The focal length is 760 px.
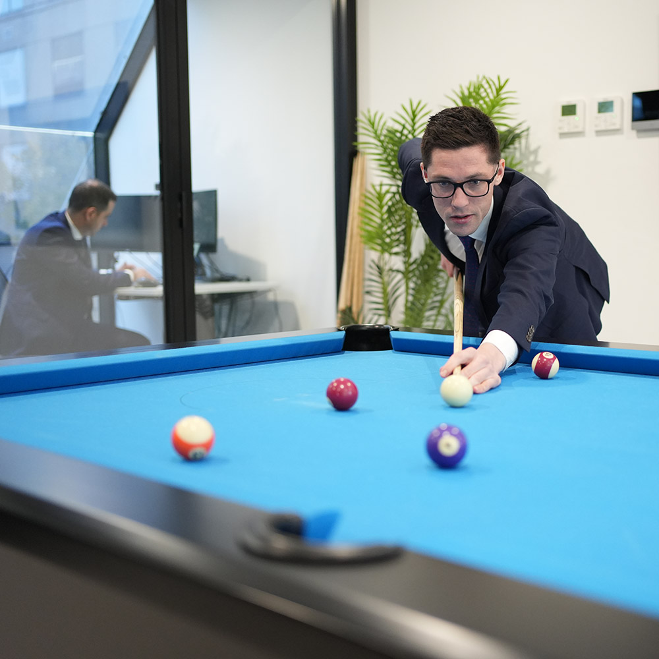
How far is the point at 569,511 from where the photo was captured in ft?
2.82

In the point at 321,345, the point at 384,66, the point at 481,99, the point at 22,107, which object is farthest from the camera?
the point at 384,66

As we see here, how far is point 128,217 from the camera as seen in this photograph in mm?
4133

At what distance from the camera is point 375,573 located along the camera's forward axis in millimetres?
599

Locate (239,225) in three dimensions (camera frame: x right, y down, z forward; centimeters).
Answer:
(-56, -65, 476)

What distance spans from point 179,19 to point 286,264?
164cm

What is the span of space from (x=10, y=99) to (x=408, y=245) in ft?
7.73

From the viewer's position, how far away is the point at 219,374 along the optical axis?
1.92 meters

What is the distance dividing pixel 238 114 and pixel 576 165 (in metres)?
2.04

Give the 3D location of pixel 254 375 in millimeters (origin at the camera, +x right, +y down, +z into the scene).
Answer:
(-188, 115, 1887)

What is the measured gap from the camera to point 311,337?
2.23 meters

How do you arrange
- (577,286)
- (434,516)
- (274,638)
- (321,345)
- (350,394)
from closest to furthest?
1. (274,638)
2. (434,516)
3. (350,394)
4. (321,345)
5. (577,286)

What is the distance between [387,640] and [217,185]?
4283 millimetres

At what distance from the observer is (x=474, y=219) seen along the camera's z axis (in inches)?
93.1

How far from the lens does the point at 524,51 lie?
14.6 ft

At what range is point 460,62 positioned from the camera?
4.73 m

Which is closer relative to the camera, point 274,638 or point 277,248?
point 274,638

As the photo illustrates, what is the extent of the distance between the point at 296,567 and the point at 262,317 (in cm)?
437

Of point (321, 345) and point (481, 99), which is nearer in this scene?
point (321, 345)

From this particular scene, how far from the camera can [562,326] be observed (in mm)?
2631

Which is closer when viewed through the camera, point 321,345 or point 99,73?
point 321,345

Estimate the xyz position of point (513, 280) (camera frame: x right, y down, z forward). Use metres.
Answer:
(0.52, -0.14, 2.13)

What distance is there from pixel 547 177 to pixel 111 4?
2584mm
